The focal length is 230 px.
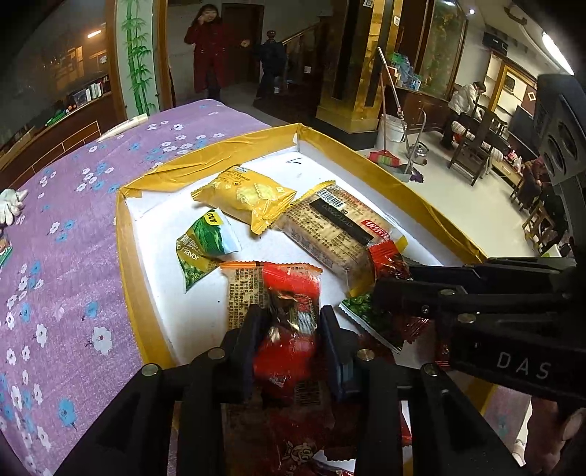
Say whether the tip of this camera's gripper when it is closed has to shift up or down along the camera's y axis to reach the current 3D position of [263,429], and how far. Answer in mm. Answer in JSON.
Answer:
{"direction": "down", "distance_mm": 56}

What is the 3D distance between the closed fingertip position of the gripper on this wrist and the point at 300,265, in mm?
31

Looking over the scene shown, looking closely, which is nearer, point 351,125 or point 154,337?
point 154,337

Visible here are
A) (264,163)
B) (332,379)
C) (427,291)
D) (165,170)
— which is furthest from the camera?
(264,163)

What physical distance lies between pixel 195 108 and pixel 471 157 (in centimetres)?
365.1

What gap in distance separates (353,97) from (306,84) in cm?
129.7

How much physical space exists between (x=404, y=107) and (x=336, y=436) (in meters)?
2.689

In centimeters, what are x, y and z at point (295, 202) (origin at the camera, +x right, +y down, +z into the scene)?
(0.5, -4.4, 19.4)

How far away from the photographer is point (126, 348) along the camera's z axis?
12.3cm

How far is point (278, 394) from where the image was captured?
0.094 m

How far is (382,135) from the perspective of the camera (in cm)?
187.5

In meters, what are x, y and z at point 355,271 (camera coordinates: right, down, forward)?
(0.045, 0.013, 0.151)

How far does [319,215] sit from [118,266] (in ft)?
0.626

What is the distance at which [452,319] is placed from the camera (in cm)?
6.4

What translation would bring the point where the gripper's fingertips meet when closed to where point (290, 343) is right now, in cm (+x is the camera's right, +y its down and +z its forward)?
(0.1, 0.7, -3.4)

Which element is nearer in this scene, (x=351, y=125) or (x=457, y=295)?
(x=457, y=295)

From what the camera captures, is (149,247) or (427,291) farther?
(149,247)

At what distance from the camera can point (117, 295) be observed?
0.148 m

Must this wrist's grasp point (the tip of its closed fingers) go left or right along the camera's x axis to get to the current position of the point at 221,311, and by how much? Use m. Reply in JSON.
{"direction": "left", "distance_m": 0.048}

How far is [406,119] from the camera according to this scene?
1999mm

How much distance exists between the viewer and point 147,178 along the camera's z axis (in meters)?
0.187

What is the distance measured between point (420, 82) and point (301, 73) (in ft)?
5.389

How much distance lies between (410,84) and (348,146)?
44.03 inches

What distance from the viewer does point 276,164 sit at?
259 millimetres

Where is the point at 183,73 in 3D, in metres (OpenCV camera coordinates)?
(-1.968, -3.325, 2.838)

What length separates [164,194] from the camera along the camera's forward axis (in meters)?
0.209

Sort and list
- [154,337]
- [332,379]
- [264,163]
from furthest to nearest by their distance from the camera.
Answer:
1. [264,163]
2. [154,337]
3. [332,379]
